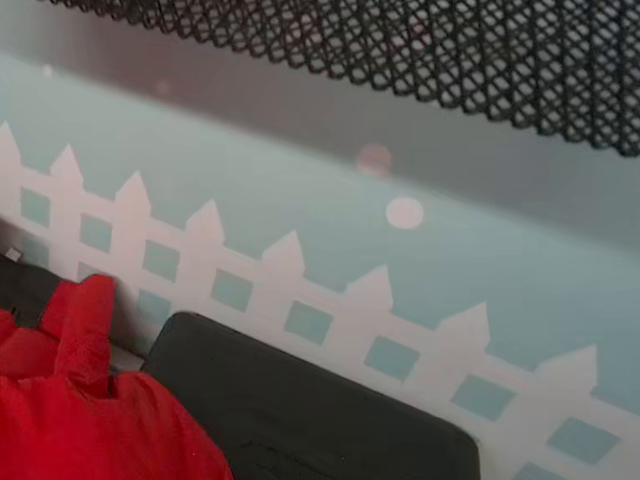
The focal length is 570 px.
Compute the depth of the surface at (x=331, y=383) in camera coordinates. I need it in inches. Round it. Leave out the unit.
17
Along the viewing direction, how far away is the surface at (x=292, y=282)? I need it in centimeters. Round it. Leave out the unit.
44
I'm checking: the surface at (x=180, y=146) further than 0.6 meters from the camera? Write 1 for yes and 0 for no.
0
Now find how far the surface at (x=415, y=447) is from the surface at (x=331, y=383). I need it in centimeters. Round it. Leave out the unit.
6
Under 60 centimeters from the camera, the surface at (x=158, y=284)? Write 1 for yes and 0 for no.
1
